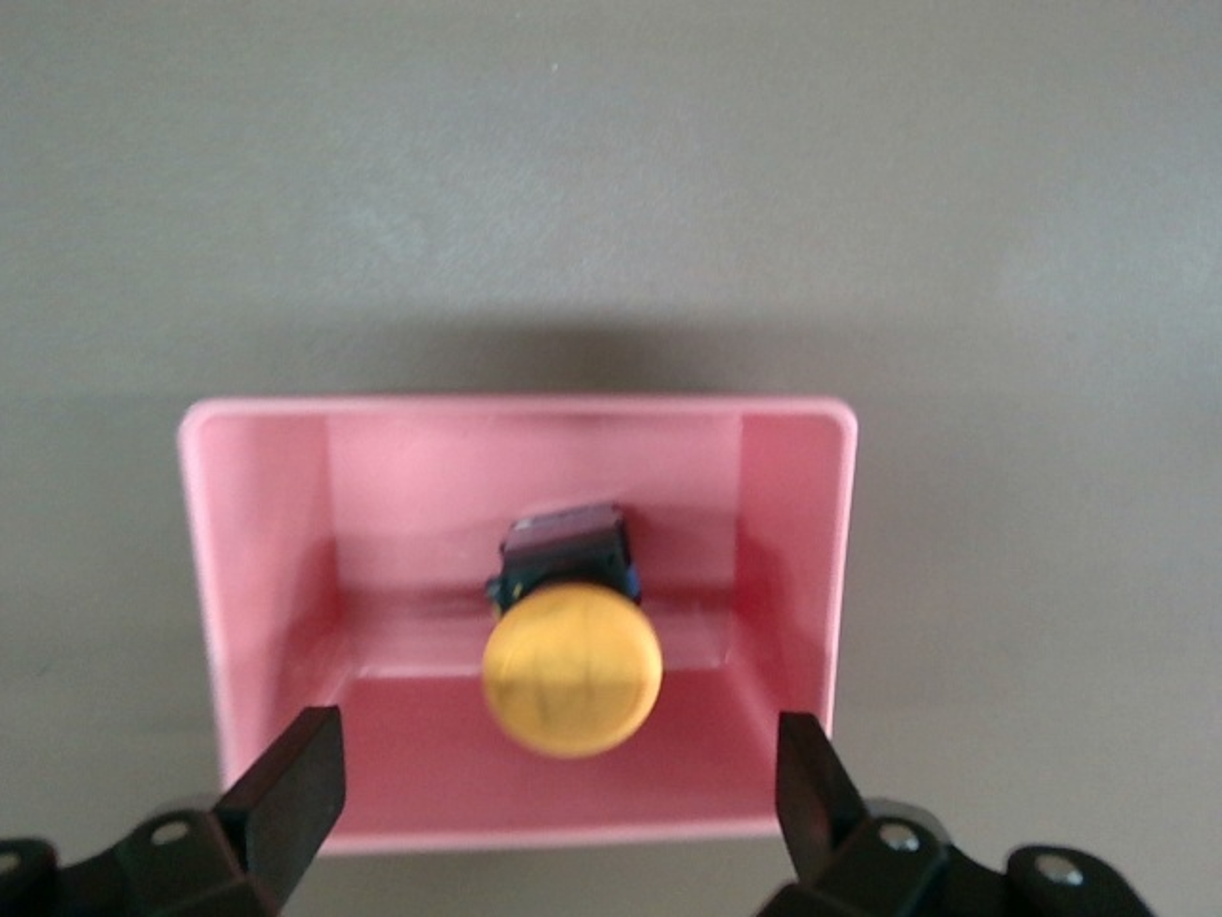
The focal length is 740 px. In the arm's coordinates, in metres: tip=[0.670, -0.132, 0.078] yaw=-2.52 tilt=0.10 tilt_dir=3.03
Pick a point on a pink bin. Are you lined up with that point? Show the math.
Pink bin: pixel (350, 516)
Going straight down, the gripper lands at: (567, 730)
Offset right in the image ~ -0.064 m
Offset up in the image ~ 0.032 m
Image right, in the arm's axes = (cos(yaw), sin(yaw)) = (cos(-2.52), sin(-2.52)) = (-0.813, -0.582)
Image up, in the arm's axes = (-sin(yaw), cos(yaw)) = (0.582, -0.813)
Move = offset right * image right + offset up * image up = -0.064 * (-0.813, -0.582) + 0.032 * (0.582, -0.813) = (0.071, 0.011) m
Target = tip + move = (0.670, -0.132) + (0.071, 0.011) = (0.741, -0.121) m
Distance to move = sqrt(0.071**2 + 0.011**2) = 0.072 m
Lined up (within 0.02 m)? 0.072 >= 0.02, so no
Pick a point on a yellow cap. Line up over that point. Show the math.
Yellow cap: pixel (569, 654)
Going straight down, the gripper lands at: (567, 730)
Offset right in the image ~ 0.001 m
Offset up in the image ~ 0.020 m
Image right, in the arm's axes = (cos(yaw), sin(yaw)) = (cos(-2.52), sin(-2.52)) = (-0.813, -0.582)
Image up, in the arm's axes = (-sin(yaw), cos(yaw)) = (0.582, -0.813)
Move = offset right * image right + offset up * image up = 0.001 * (-0.813, -0.582) + 0.020 * (0.582, -0.813) = (0.011, -0.017) m
Target = tip + move = (0.670, -0.132) + (0.011, -0.017) = (0.681, -0.149) m
Distance to move = sqrt(0.011**2 + (-0.017)**2) = 0.02025 m
Lined up before the move (within 0.02 m)? 0.02025 >= 0.02, so no
